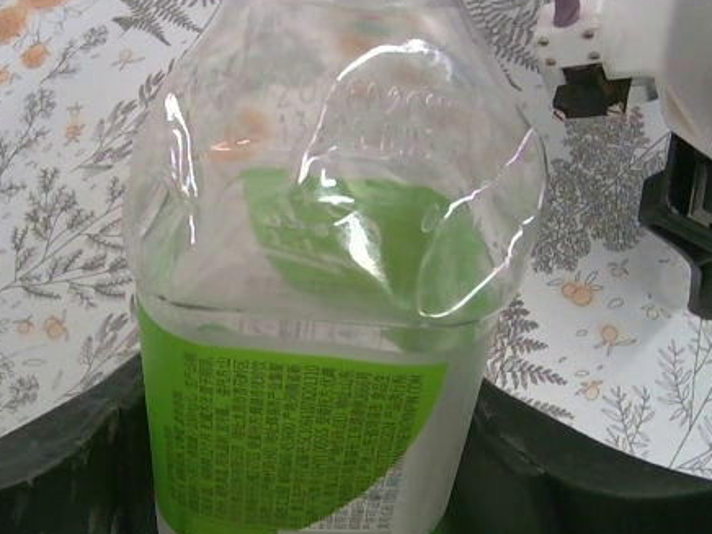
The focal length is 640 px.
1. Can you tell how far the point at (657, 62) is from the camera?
About 21.2 cm.
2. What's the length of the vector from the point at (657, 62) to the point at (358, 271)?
About 17.8 cm.
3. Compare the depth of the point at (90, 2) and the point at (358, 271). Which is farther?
The point at (90, 2).
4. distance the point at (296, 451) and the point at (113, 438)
About 2.6 cm.
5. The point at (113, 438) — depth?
About 8.8 cm.
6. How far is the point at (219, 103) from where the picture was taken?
About 8.2 cm.
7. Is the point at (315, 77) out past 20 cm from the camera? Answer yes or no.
No.
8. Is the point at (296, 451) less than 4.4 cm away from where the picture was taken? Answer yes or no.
No.
